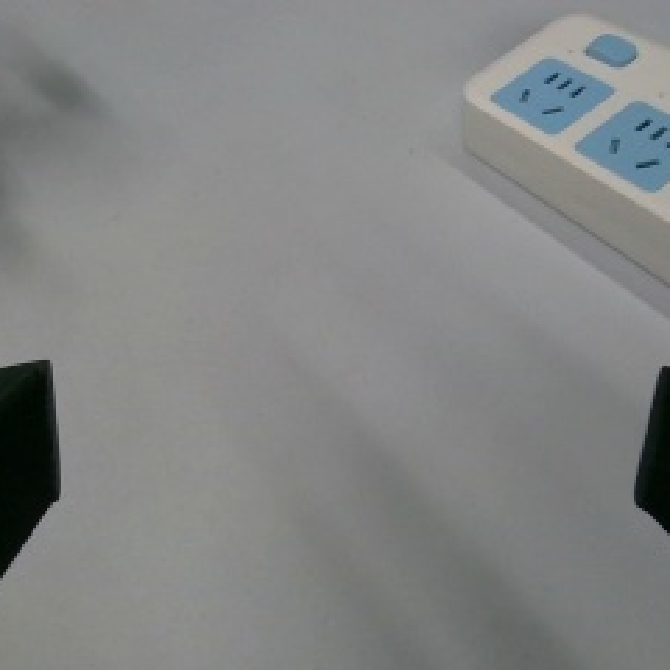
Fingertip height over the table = 104 millimeters
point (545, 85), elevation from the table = 29 millimeters
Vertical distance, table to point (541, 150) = 26 millimeters
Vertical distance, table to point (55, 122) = 0 millimeters
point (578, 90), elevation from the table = 29 millimeters
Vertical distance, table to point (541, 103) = 28 millimeters
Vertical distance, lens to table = 203 millimeters
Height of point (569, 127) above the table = 28 millimeters
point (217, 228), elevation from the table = 0 millimeters
